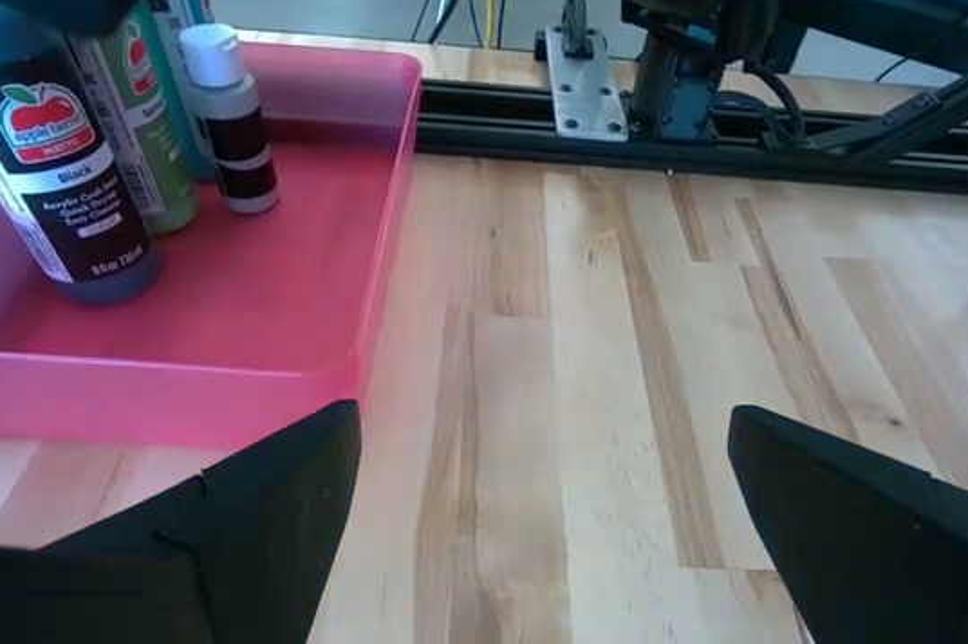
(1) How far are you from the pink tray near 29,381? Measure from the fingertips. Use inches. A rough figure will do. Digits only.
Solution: 8
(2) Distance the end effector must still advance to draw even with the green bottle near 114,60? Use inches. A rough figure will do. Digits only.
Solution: 7
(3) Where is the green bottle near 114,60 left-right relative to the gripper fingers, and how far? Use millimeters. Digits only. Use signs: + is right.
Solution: -180
